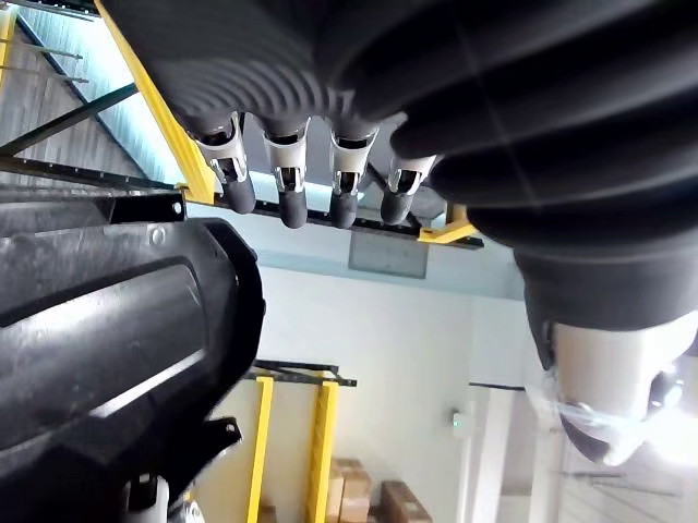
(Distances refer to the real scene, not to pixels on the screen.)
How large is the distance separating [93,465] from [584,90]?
0.23 metres

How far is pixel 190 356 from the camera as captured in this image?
0.699 ft

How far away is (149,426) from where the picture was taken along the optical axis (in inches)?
7.36

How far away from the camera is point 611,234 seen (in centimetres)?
6.2

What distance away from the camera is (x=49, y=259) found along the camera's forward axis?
15.4 centimetres

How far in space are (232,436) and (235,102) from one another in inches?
7.36

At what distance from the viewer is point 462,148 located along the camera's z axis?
0.07 m

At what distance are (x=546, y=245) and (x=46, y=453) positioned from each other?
0.21 m

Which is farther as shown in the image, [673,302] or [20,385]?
[20,385]

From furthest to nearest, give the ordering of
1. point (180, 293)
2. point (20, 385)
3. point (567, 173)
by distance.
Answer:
point (180, 293) > point (20, 385) > point (567, 173)

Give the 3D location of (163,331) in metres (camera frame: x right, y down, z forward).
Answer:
(-0.117, 0.036, 0.199)

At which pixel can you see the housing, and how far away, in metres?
(110,339), 0.174 metres

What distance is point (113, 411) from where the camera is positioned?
17.2 cm

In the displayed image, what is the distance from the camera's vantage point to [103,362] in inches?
6.68

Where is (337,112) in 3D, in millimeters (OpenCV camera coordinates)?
(-5, -39, 81)

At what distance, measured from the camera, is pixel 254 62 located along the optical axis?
68 millimetres

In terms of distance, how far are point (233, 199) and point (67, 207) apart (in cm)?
8.6

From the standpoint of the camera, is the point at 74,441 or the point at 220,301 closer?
the point at 74,441
